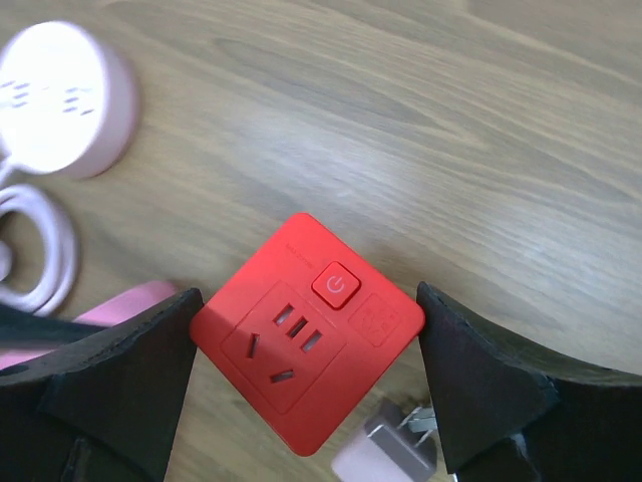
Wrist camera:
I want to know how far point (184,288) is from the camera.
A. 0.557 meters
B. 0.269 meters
B
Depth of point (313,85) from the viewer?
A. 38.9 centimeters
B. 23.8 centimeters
B
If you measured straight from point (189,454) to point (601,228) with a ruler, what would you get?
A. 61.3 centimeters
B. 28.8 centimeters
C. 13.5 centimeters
B
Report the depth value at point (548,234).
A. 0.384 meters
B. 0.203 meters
B
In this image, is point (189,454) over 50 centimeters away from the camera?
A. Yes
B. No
B
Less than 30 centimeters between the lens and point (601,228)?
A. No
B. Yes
B
